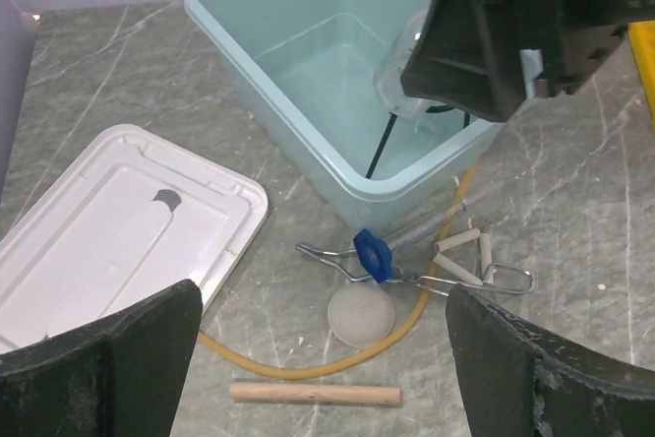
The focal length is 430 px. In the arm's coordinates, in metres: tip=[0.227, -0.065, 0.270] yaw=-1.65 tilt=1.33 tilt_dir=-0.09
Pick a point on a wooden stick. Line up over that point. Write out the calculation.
Wooden stick: pixel (244, 391)
Spot straight below the gripper: (324, 381)
Offset right in the picture ~ -0.069 m
Offset up in the picture ~ -0.011 m
Picture right, in the arm's axes = (cos(yaw), sin(yaw)) = (cos(-1.65), sin(-1.65)) = (-0.079, -0.997)
Picture up, in the arm's axes = (-sin(yaw), cos(yaw)) = (0.997, -0.079)
Move = offset right * picture right + offset up * picture up = -0.069 * (-0.079, -0.997) + (-0.011) * (0.997, -0.079) = (-0.006, 0.070) m
New position = tip + move = (0.227, -0.065) + (-0.006, 0.070) = (0.221, 0.005) m
Length of the move = sqrt((-0.006)**2 + 0.070**2) = 0.070 m
Already lined up (within 0.02 m)? 0.070 >= 0.02, so no
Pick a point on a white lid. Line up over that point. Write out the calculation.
White lid: pixel (146, 220)
Spot straight below the gripper: (324, 381)
Offset right in the picture ~ -0.191 m
Offset up in the picture ~ 0.159 m
Picture right, in the arm's axes = (cos(yaw), sin(yaw)) = (cos(-1.65), sin(-1.65)) = (-0.079, -0.997)
Picture up, in the arm's axes = (-sin(yaw), cos(yaw)) = (0.997, -0.079)
Move = offset right * picture right + offset up * picture up = -0.191 * (-0.079, -0.997) + 0.159 * (0.997, -0.079) = (0.174, 0.178) m
New position = tip + move = (0.227, -0.065) + (0.174, 0.178) = (0.401, 0.113) m
Length of the move = sqrt(0.174**2 + 0.178**2) = 0.249 m
Already lined up (within 0.02 m)? 0.249 >= 0.02, so no
